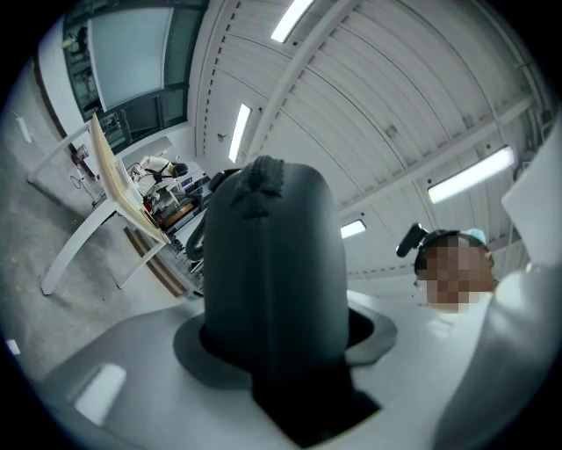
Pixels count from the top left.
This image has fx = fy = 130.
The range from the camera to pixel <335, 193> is 207.5 centimetres.
